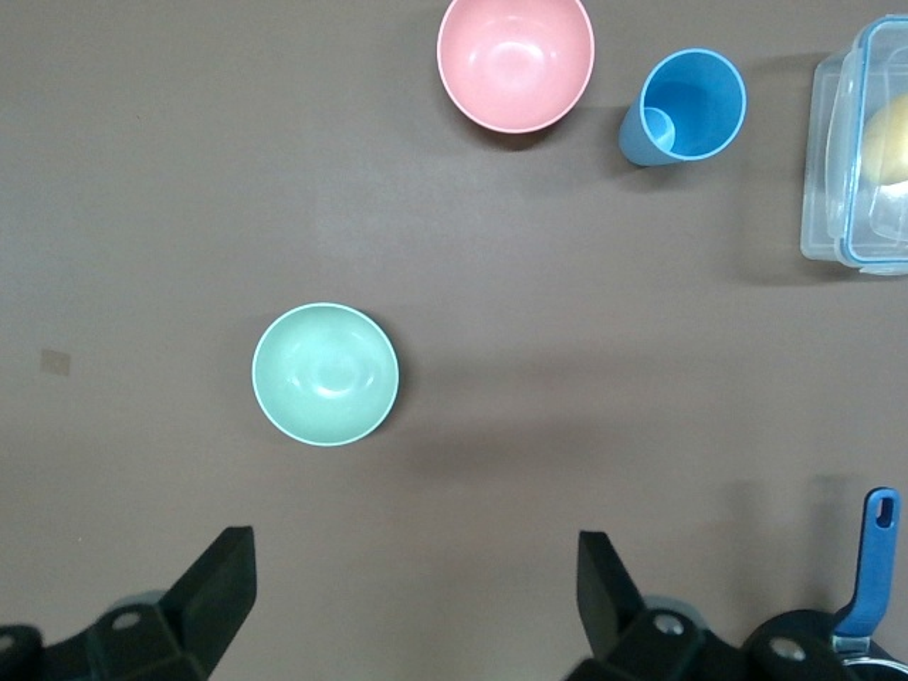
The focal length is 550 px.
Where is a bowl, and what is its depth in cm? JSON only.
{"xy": [327, 375], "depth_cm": 54.9}
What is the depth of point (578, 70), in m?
0.485
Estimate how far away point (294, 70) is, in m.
0.520
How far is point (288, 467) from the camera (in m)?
0.574
